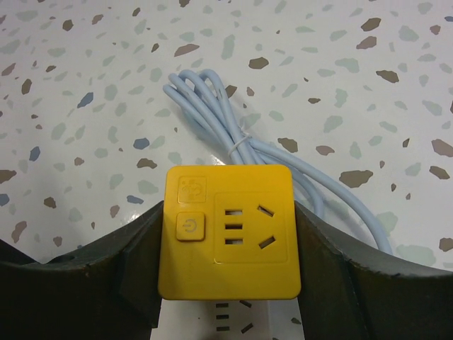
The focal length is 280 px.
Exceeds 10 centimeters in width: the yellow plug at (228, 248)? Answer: no
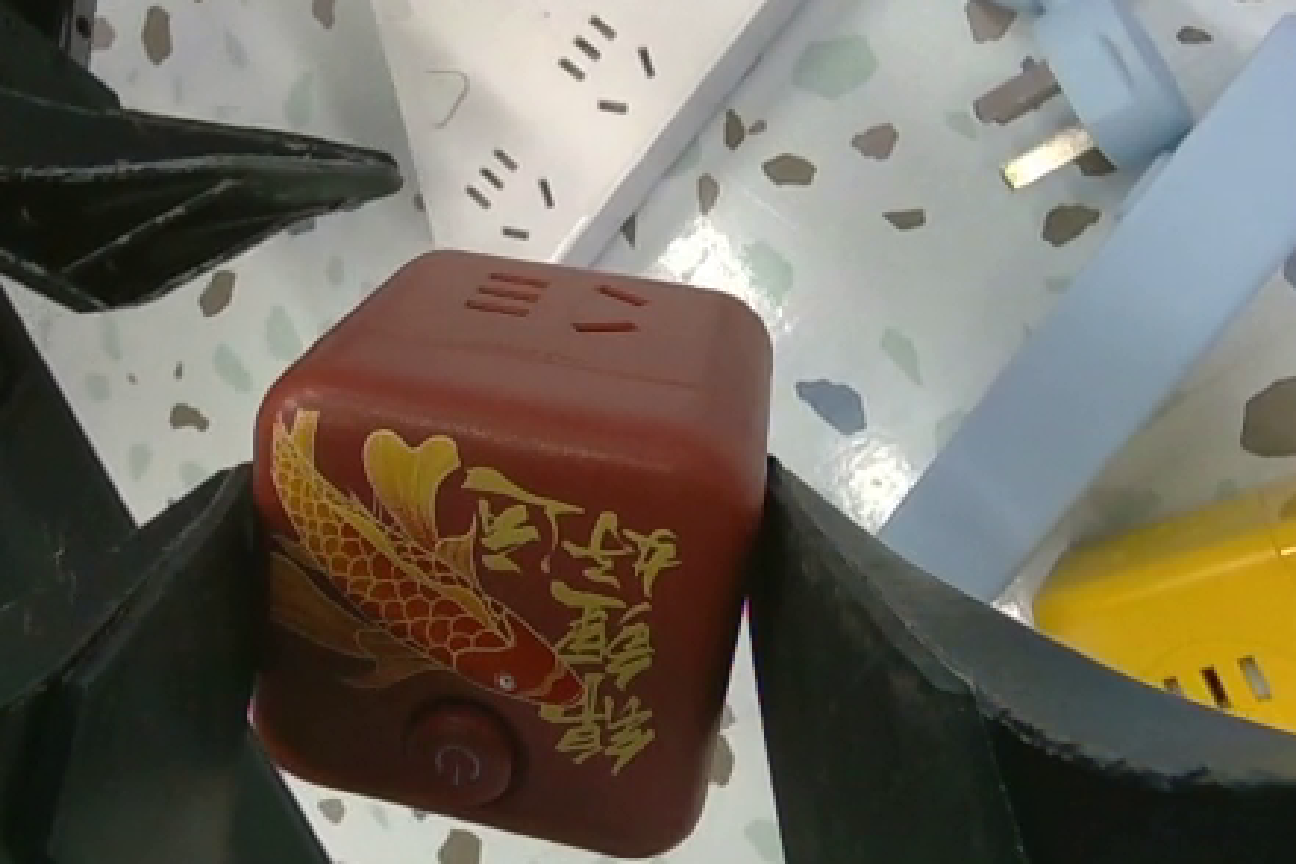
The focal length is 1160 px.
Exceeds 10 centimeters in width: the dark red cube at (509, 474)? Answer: no
